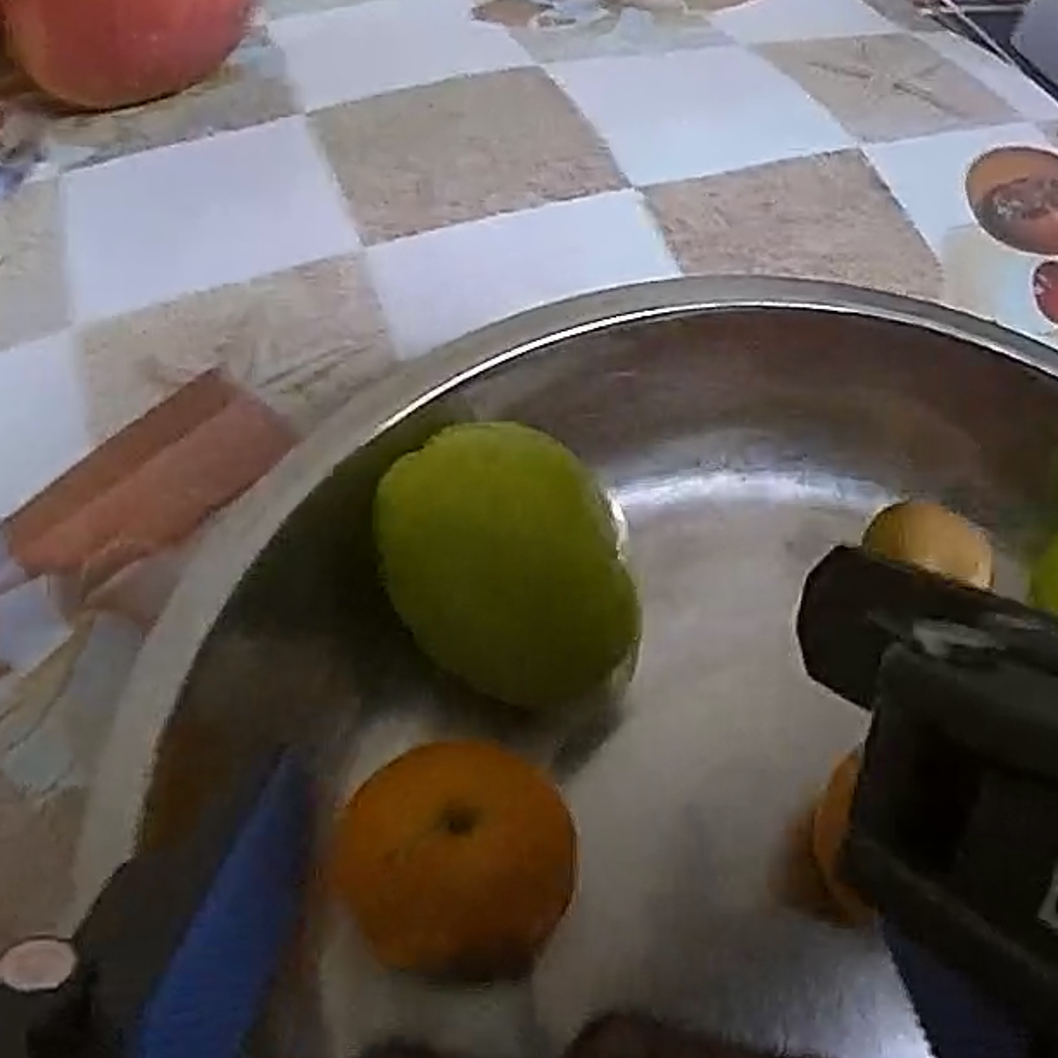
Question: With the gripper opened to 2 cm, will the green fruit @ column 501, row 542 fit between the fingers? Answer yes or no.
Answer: no

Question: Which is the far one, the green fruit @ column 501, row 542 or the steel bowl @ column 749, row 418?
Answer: the steel bowl

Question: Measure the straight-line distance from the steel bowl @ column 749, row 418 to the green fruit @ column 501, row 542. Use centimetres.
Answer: 6.9 cm

